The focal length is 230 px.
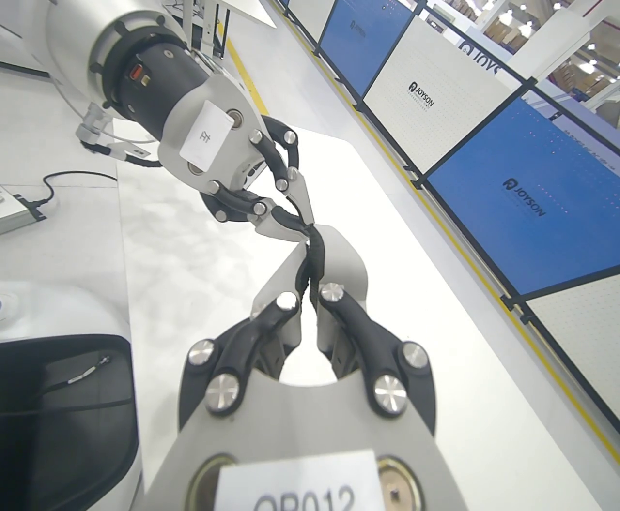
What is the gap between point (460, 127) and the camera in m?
2.055

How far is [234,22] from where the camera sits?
2481 millimetres

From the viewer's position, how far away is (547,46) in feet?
6.927

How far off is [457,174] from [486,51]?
3.312 feet

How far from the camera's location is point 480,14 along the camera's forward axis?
248.2cm

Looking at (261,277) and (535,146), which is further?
(535,146)

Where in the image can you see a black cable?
(52, 191)

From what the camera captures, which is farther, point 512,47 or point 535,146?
point 512,47

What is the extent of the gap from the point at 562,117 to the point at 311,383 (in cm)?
252.3

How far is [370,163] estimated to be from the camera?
221.0cm

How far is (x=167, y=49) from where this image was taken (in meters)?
0.127

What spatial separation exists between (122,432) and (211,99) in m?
0.597

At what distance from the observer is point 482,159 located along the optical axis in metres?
1.975

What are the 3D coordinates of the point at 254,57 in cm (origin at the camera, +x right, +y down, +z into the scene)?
(-61.3, -195.5, 225.4)

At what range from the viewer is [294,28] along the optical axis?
3350 mm

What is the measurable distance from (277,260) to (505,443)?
0.467 metres

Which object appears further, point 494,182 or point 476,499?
point 494,182

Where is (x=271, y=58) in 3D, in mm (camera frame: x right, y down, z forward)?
(-459, -2096, 2432)
